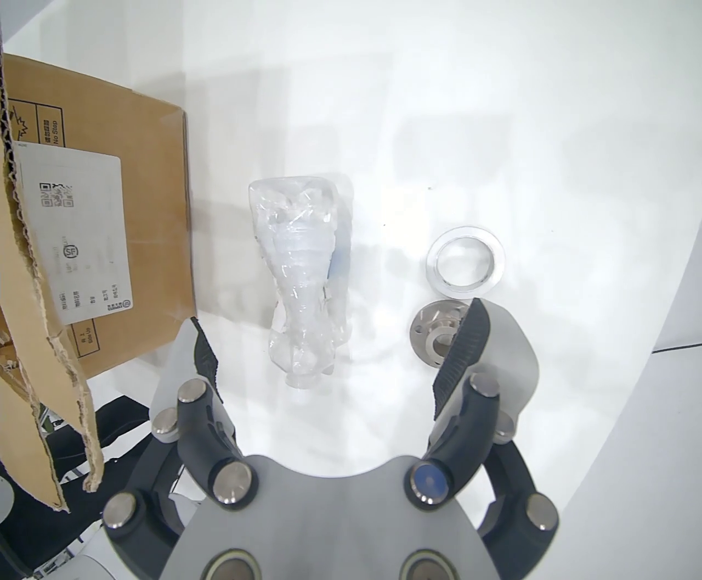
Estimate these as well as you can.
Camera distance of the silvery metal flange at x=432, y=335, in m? 0.195
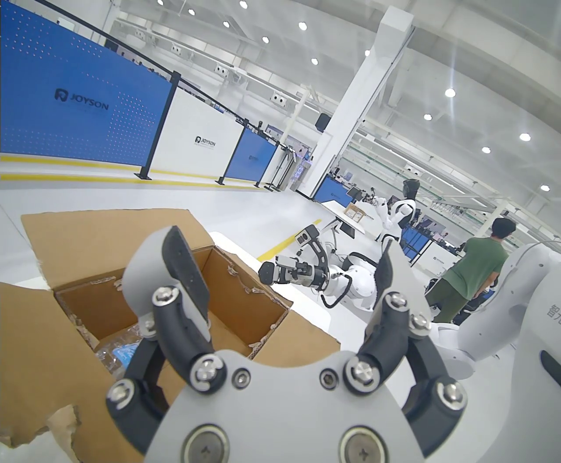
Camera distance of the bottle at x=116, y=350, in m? 0.319
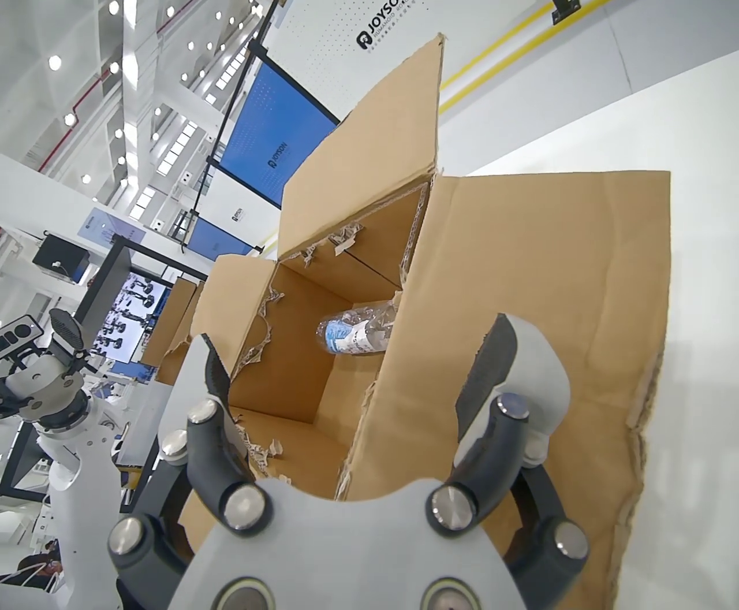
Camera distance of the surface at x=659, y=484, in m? 0.161
